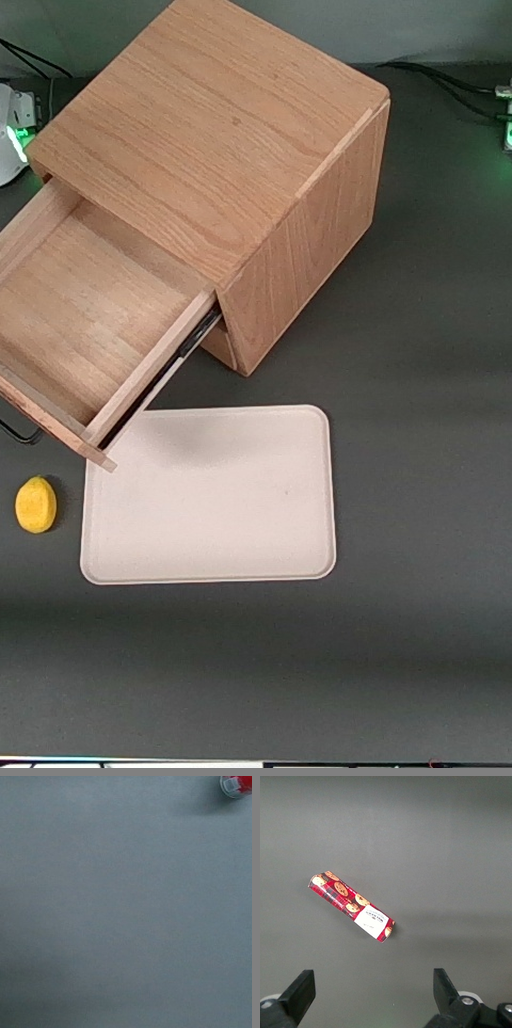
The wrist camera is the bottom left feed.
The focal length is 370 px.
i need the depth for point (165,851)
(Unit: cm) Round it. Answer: Roughly 60 centimetres from the viewpoint.
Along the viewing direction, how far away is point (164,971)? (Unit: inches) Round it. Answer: That's 25 inches.
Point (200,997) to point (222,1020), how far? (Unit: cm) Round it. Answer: That's roughly 6 centimetres.
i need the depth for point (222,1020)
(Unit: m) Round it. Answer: Depth: 0.66 metres.
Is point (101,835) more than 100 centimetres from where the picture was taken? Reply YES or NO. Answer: NO
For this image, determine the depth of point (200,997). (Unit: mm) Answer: I'd estimate 643 millimetres.
